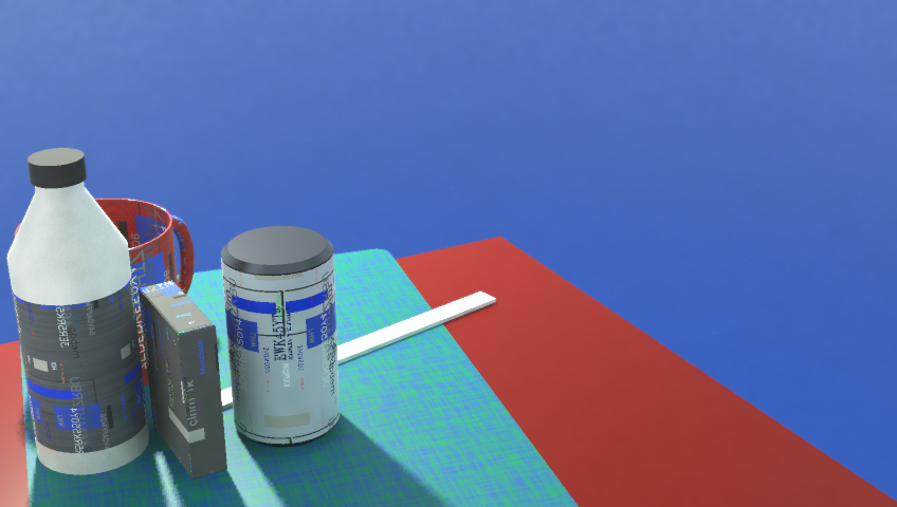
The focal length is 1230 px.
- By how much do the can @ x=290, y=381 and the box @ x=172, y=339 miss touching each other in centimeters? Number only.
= 1.9
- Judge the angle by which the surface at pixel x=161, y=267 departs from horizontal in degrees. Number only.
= 90
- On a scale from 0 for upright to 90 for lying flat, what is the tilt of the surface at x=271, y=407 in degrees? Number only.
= 0
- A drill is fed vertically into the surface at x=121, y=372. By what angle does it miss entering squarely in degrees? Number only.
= 90
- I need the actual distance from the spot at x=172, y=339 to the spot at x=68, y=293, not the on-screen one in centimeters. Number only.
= 6.2
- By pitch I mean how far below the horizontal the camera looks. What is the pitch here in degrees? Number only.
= 24
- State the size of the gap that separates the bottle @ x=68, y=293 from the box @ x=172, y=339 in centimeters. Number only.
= 0.5
